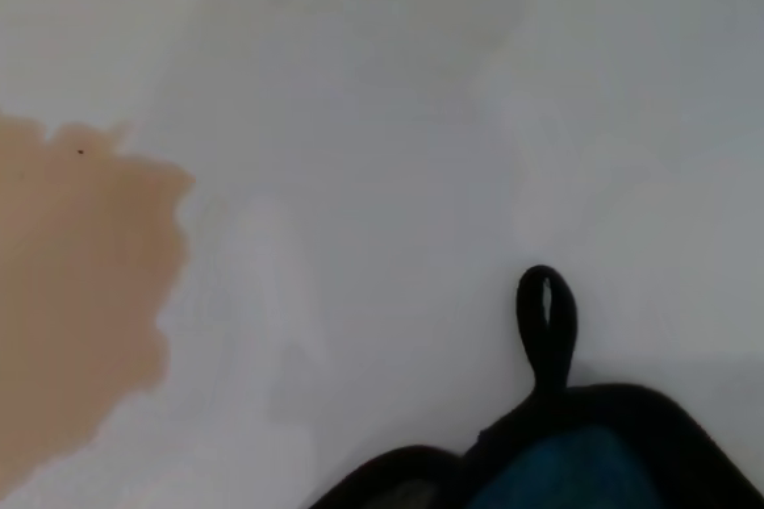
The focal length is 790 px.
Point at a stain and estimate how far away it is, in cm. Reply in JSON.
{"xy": [42, 297], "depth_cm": 23.1}
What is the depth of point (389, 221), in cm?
23.4
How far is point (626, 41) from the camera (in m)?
0.25
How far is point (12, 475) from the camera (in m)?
0.22
